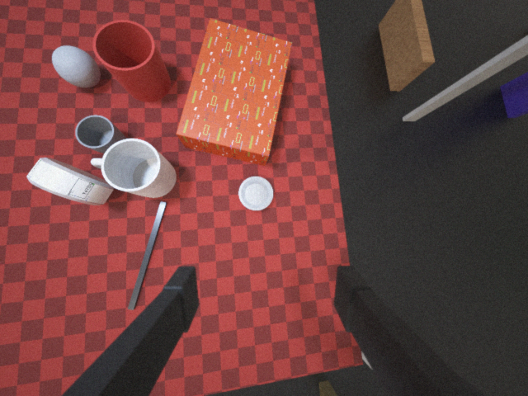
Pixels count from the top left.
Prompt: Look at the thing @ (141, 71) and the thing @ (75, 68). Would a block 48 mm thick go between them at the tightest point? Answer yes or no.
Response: No.

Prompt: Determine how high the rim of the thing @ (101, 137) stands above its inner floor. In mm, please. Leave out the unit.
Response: 38

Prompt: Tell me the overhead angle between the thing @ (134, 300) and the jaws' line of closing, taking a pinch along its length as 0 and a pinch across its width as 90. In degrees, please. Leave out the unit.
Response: 78

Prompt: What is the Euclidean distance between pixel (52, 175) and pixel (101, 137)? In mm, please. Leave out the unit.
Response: 118

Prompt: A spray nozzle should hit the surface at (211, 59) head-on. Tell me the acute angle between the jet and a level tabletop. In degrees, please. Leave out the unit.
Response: 90

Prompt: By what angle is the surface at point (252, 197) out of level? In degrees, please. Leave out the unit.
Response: 0

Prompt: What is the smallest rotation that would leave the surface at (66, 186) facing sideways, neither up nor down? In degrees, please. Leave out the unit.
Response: 59

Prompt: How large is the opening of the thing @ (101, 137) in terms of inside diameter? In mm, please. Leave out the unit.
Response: 48

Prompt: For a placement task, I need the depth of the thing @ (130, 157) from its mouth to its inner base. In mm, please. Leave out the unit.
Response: 68

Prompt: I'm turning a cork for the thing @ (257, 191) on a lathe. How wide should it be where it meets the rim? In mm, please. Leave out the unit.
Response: 53

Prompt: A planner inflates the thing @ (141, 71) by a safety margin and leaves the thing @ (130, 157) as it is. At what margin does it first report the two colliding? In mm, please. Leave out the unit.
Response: 103

